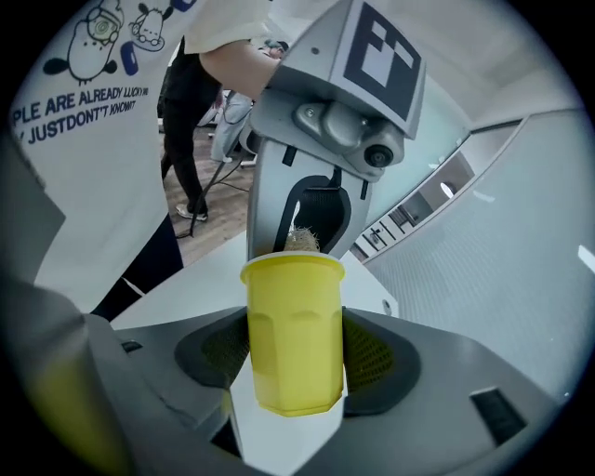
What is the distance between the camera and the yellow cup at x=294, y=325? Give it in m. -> 0.060 m
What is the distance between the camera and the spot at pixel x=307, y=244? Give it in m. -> 0.093 m
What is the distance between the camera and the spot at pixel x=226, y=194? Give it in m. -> 1.316 m
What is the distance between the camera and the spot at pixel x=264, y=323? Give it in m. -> 0.063 m
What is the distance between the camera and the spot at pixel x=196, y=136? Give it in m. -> 1.550 m
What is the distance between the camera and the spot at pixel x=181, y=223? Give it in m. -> 0.873 m
